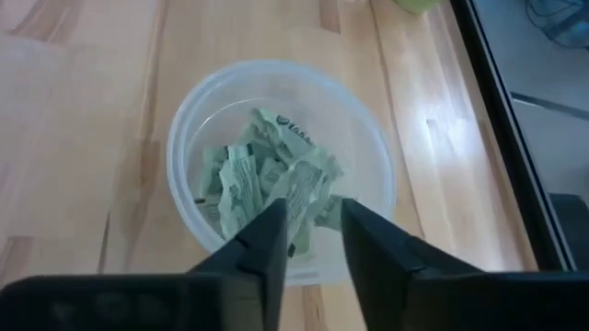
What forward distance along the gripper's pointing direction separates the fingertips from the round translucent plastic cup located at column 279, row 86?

About 6.6cm

